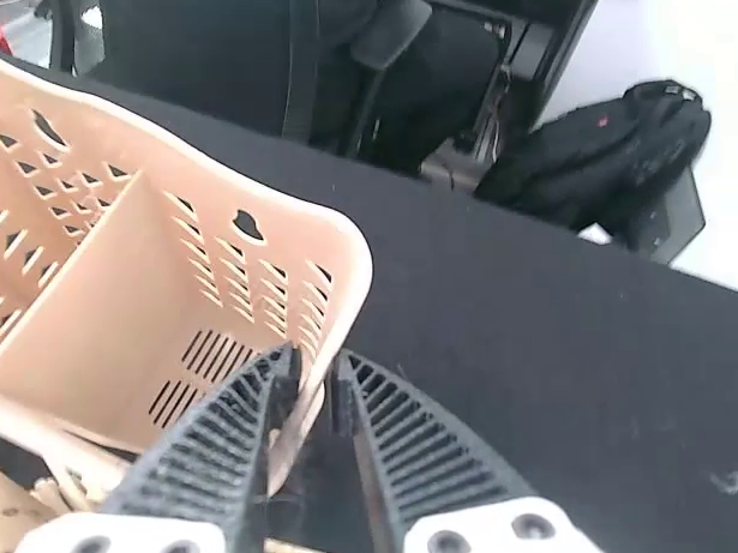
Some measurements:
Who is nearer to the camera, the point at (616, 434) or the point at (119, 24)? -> the point at (616, 434)
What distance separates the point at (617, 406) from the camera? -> roughly 32.7 cm
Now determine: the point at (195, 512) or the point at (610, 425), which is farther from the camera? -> the point at (610, 425)
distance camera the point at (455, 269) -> roughly 37.3 cm
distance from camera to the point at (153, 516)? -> roughly 8.0 cm
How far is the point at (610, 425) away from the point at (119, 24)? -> roughly 62.1 cm
